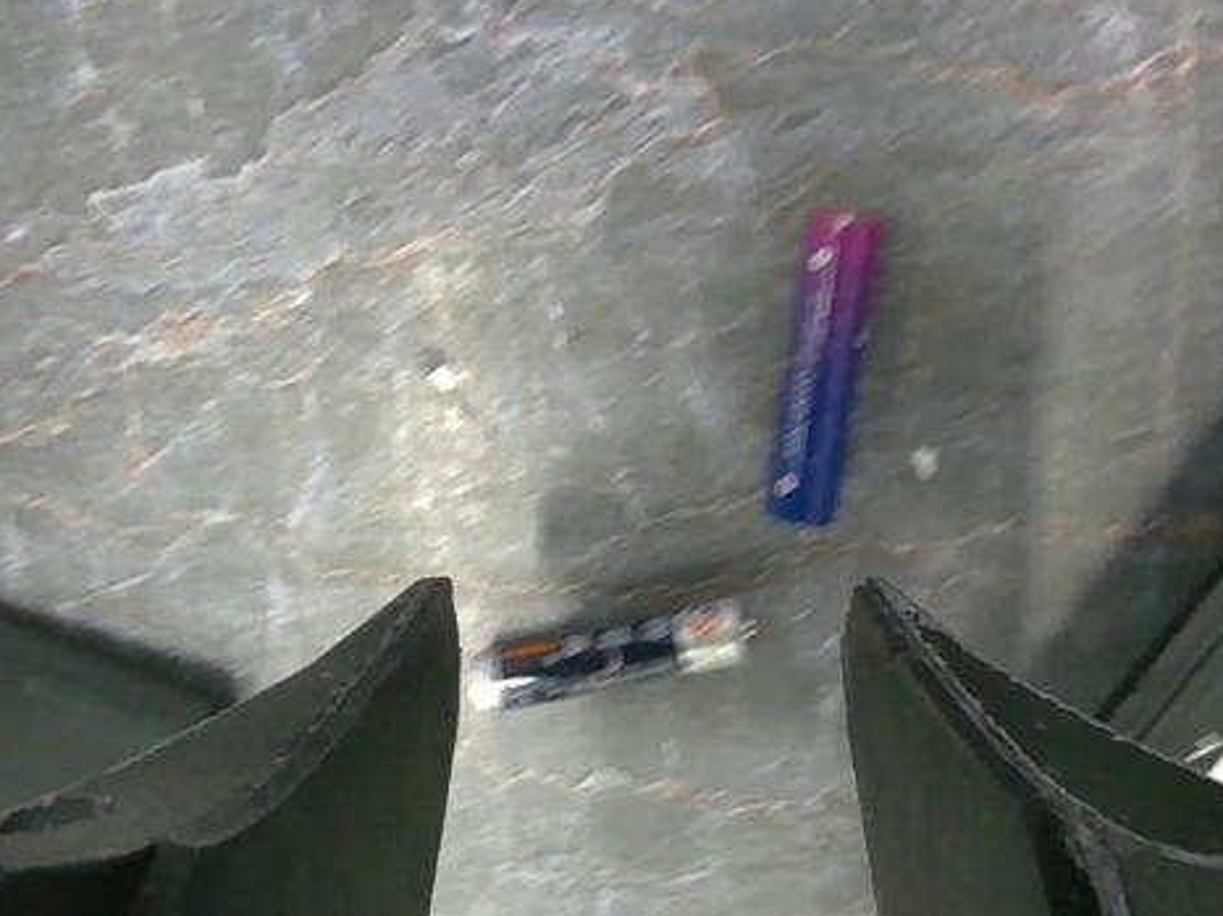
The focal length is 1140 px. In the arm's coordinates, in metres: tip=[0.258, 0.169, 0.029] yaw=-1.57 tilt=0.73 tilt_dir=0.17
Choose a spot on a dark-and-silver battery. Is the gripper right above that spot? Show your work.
Dark-and-silver battery: at (541, 667)
Spot straight below the gripper: (675, 560)
Gap right in the picture ~ -0.019 m
Gap up in the picture ~ -0.016 m
Picture right, in the arm's axes = (cos(yaw), sin(yaw)) = (cos(-1.57), sin(-1.57)) = (0.001, -1.000)
Picture up, in the arm's axes = (-sin(yaw), cos(yaw)) = (1.000, 0.001)
Move = gap right * picture right + gap up * picture up = -0.019 * (0.001, -1.000) + (-0.016) * (1.000, 0.001) = (-0.016, 0.019) m
Target = tip + move = (0.258, 0.169) + (-0.016, 0.019) = (0.242, 0.188) m
Distance to move = sqrt((-0.016)**2 + 0.019**2) = 0.025 m
Lined up (within 0.02 m)? 0.025 >= 0.02, so no
